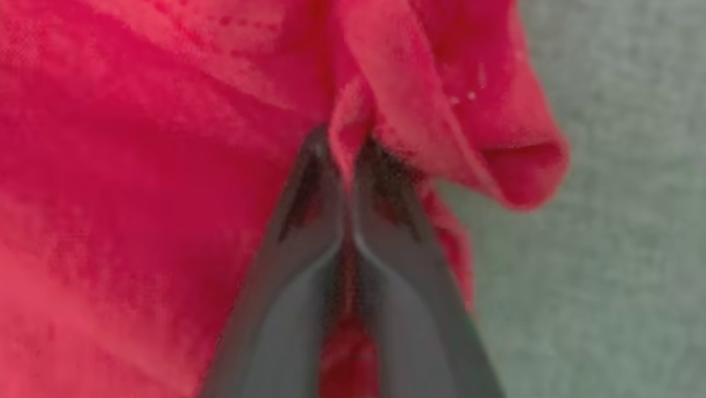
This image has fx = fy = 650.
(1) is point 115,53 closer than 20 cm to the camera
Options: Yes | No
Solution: Yes
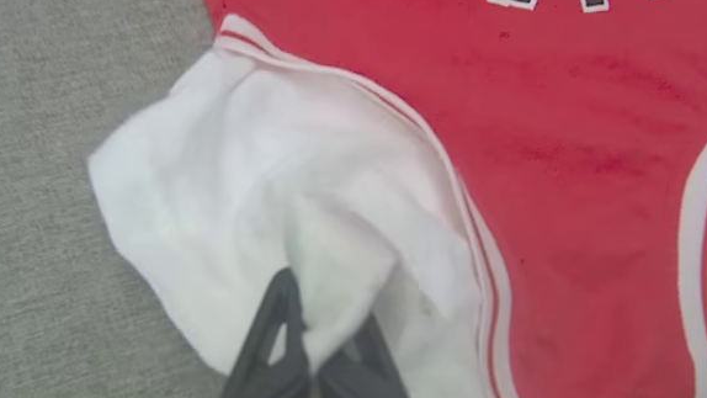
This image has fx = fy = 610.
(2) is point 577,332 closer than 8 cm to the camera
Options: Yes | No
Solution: No
